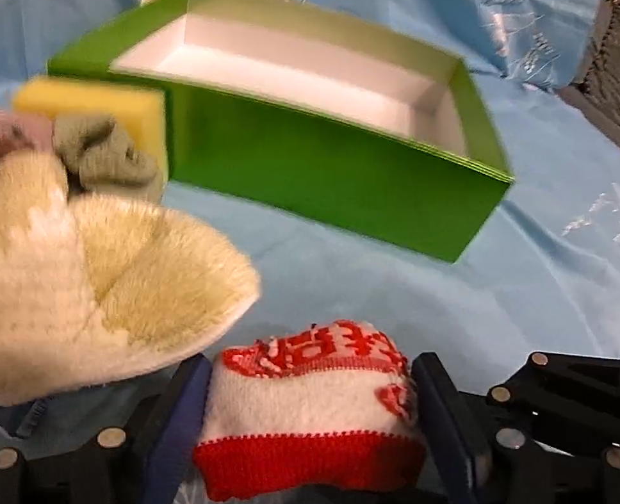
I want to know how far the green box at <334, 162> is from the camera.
198 millimetres
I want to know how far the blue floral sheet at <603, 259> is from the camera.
303 millimetres
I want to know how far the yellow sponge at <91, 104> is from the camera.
161 millimetres
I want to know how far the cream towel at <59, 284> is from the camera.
104 millimetres
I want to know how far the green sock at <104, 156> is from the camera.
139 millimetres
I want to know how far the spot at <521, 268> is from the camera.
264 millimetres
